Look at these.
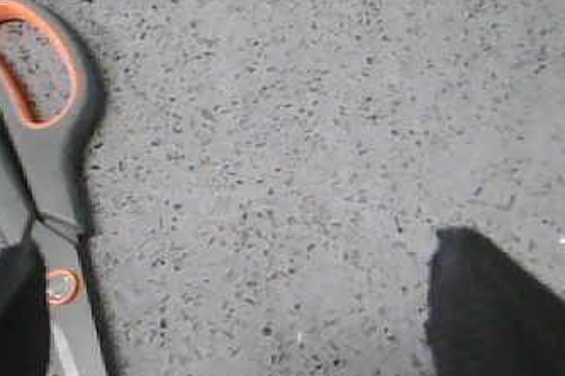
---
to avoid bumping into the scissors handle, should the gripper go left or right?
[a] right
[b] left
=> [a]
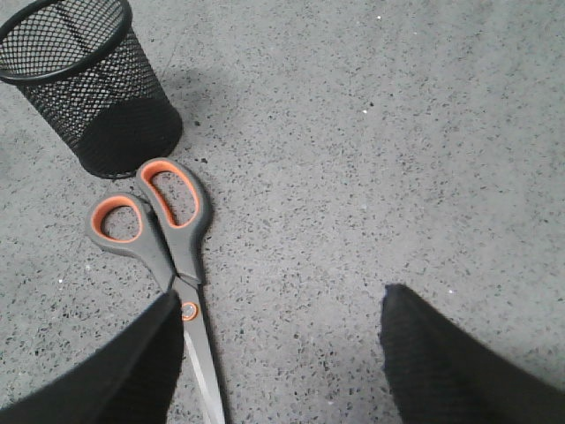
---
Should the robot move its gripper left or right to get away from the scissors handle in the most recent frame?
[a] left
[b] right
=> [b]
